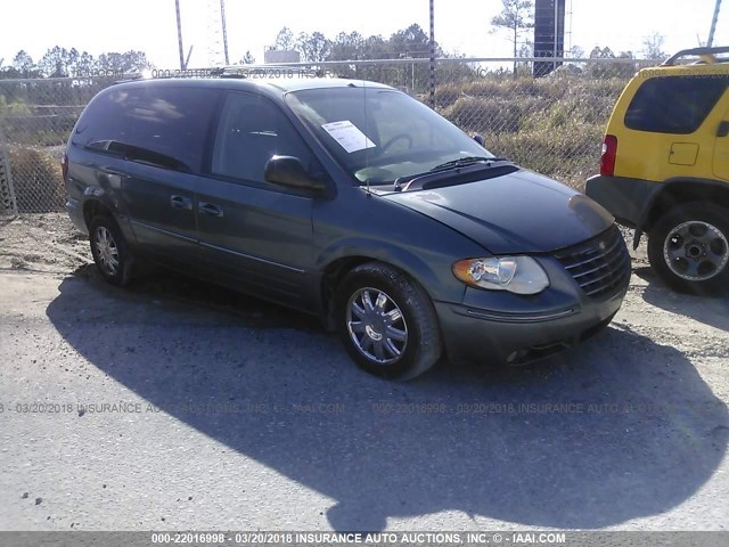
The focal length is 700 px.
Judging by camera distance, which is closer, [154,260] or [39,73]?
[154,260]

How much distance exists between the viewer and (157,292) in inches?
244

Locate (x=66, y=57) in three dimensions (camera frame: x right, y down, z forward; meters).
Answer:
(-8.43, -6.11, 19.69)

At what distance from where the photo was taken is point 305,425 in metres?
3.87

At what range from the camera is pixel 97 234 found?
632 centimetres

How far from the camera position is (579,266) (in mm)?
4023

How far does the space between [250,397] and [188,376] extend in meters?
0.55

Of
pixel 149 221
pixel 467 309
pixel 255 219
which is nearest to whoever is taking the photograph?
pixel 467 309

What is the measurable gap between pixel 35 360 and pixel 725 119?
18.1 ft

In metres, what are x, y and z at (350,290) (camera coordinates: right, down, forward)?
(-0.09, 0.10, 4.33)

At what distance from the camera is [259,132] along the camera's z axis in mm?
4875

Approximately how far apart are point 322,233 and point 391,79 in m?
6.37

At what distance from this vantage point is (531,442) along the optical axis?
3.63 metres

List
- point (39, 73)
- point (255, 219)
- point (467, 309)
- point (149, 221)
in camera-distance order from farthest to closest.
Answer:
point (39, 73), point (149, 221), point (255, 219), point (467, 309)

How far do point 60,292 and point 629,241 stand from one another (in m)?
5.86

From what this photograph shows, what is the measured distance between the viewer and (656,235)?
19.5 ft

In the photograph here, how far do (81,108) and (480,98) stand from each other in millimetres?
6594

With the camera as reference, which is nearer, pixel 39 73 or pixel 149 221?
pixel 149 221

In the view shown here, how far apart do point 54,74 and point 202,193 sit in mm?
10972

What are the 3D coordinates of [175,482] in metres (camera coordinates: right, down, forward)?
(-0.91, 1.01, 3.38)

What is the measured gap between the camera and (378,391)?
4191 millimetres

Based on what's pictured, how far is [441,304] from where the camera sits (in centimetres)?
392

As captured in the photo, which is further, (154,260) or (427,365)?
(154,260)
